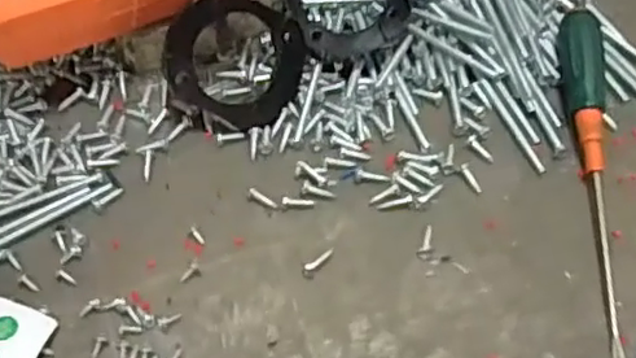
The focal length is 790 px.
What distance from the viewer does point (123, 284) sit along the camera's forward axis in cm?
29.9

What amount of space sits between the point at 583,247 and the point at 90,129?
0.671 ft

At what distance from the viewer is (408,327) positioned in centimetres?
29.5

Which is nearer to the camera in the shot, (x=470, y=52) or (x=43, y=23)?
(x=43, y=23)

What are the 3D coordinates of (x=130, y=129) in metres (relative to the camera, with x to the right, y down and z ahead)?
(-0.081, -0.021, 0.334)

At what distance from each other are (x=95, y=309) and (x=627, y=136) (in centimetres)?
22.6

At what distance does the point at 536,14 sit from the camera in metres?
0.356

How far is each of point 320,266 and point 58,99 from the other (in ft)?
0.451

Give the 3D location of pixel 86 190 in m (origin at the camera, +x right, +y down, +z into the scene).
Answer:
(-0.095, 0.005, 0.317)

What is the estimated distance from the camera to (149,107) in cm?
33.9

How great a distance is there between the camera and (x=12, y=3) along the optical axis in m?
0.285

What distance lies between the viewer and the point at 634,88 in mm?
347

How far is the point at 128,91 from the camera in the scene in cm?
34.2

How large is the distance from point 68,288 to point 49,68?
104 mm

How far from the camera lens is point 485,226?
1.038ft

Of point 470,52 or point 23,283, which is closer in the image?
point 23,283

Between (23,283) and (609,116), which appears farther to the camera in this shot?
(609,116)

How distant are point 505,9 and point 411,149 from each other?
82mm

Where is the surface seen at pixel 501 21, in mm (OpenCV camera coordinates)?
(81, -70, 354)

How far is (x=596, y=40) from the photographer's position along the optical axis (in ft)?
1.109

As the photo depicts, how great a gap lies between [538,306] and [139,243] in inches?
5.98
